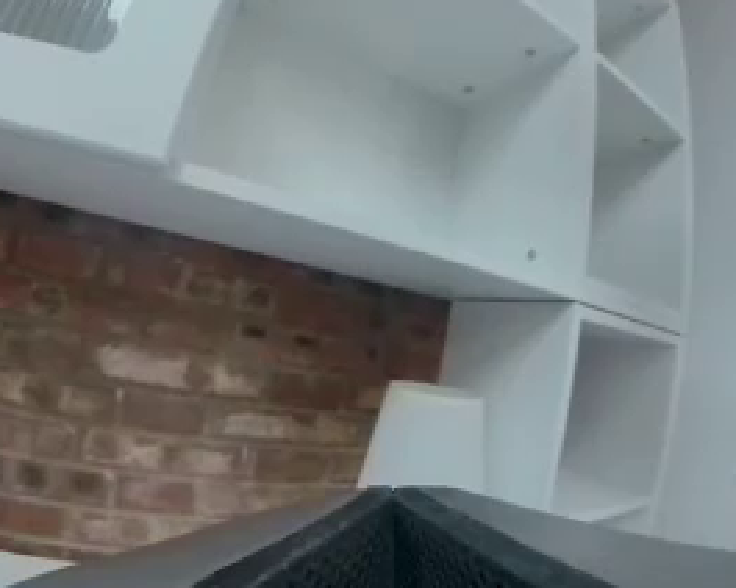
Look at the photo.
Tell me the distance from the viewpoint to the point at (323, 92). Give it in mm. Just the number.
553
Could you check which is nearer to the camera, the point at (51, 359) or the point at (601, 173)?
point at (51, 359)
Camera distance of the point at (690, 31), in mm? Just the number.
846
Tell me the distance between the camera and the point at (159, 403). Give it in mm. Just the number.
525
